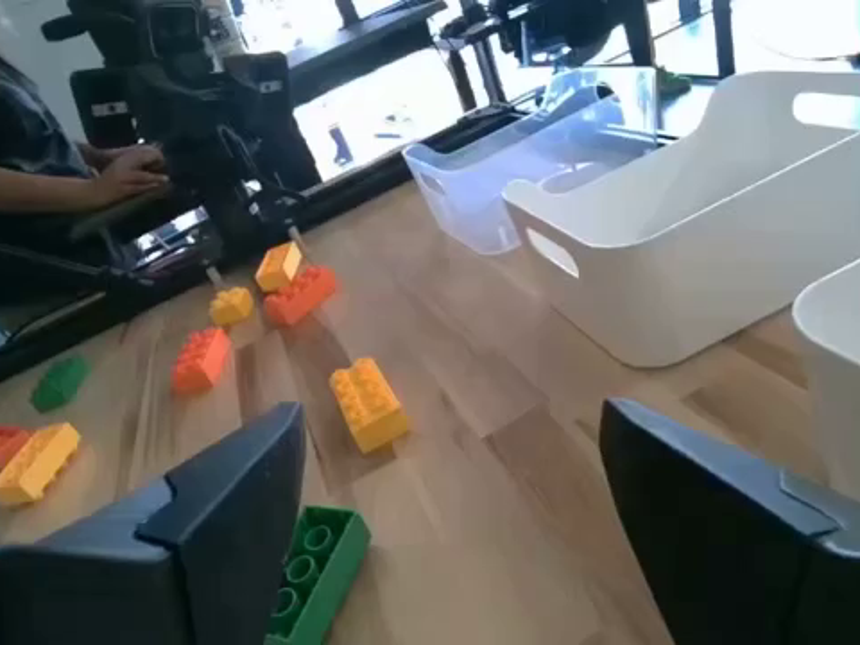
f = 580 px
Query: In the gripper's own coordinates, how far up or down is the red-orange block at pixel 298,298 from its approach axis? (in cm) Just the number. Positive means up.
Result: -10.8
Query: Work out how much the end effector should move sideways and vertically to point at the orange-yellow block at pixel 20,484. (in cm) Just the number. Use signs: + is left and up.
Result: (29.1, -20.2)
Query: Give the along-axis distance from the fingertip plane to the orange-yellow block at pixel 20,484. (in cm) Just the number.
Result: 25.5
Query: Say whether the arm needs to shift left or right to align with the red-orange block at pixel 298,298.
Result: left
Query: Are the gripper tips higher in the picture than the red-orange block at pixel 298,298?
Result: no
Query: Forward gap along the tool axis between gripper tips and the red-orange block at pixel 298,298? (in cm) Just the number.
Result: 40.5
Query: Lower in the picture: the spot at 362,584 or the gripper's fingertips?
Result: the spot at 362,584
